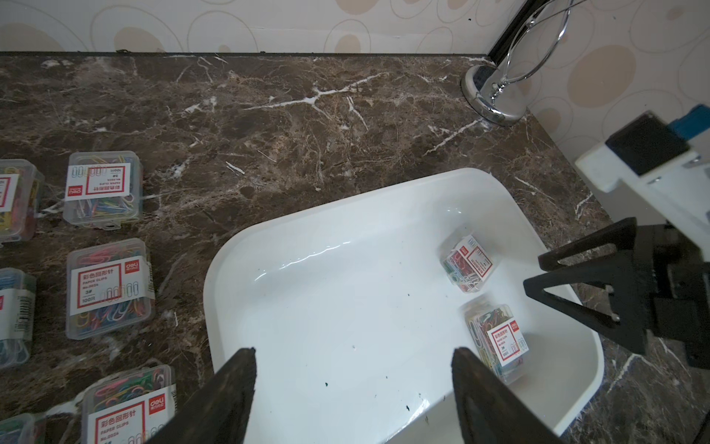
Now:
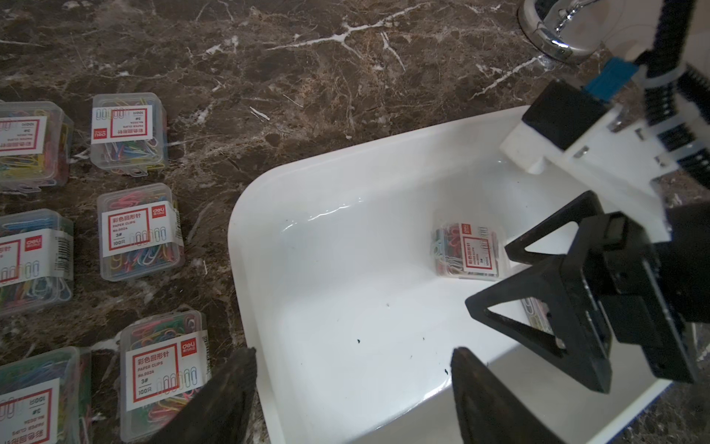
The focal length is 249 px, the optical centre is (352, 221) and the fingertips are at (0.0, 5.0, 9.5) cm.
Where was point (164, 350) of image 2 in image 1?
[130, 409]
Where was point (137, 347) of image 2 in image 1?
[101, 409]
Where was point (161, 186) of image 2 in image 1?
[135, 241]
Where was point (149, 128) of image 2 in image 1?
[126, 185]
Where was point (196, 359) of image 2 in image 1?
[164, 415]
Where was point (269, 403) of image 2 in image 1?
out of view
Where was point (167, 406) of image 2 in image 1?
out of view
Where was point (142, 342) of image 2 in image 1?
[107, 402]
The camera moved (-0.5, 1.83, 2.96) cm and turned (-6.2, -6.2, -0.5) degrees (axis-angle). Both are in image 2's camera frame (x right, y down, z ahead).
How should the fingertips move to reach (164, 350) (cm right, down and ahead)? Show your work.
In image 1: (130, 409)
Lens distortion: small
Corrected for the turn = (130, 409) rotated by (6.2, 6.2, 0.5) degrees = (185, 356)
Disparity in x = 185 - 164 = 21 px
Pixels from centre = 185 - 352 = -167 px
Depth = (focal length · move right - pixels from centre · move ahead) / disparity = (249 · (-0.5) - (-167) · 2.96) / 21 = (-124.5 - (-494.32)) / 21 = 369.82 / 21 = 17.6 cm
Right of the camera ≈ -13.3 cm
Down from the camera ≈ 8.6 cm
From the fingertips = (right, down, depth) - fingertips = (-13.3, 8.6, 17.6) - (0.0, 5.0, 9.5) = (-13.3, 3.6, 8.1) cm
Between the fingers? no
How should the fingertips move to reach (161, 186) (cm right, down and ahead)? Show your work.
In image 1: (135, 241)
Lens distortion: small, but non-square pixels can throw off triangulation
Depth ≈ 21.7 cm
Right of the camera ≈ -16.6 cm
Down from the camera ≈ -2.8 cm
From the fingertips = (right, down, depth) - fingertips = (-16.6, -2.8, 21.7) - (0.0, 5.0, 9.5) = (-16.6, -7.8, 12.2) cm
Between the fingers? no
